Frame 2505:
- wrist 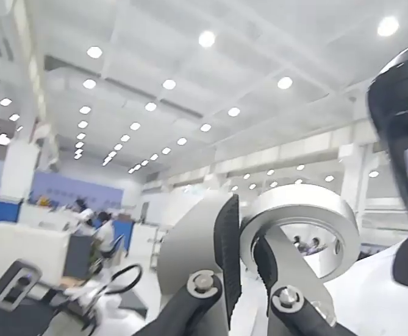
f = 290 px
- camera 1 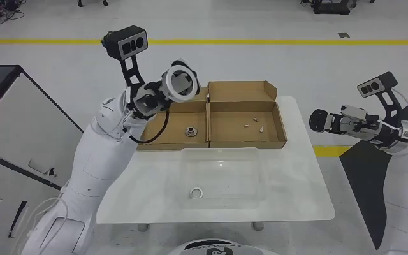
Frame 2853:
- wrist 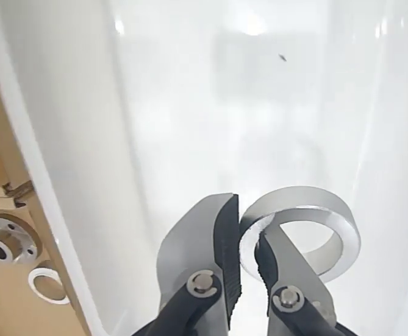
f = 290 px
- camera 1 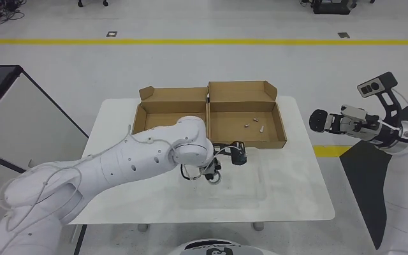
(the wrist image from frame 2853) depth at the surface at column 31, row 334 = 1.2 ft
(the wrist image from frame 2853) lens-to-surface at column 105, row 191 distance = 0.9 ft
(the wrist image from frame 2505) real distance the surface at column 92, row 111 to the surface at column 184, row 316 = 27.6 ft
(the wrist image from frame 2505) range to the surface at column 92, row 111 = 25.9 ft
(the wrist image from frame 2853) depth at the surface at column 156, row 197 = 0.8 ft
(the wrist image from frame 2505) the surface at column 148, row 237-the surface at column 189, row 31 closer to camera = The surface at column 189, row 31
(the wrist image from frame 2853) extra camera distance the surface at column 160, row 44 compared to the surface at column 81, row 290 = 0.1 ft
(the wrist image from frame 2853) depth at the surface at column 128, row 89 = 0.8 ft
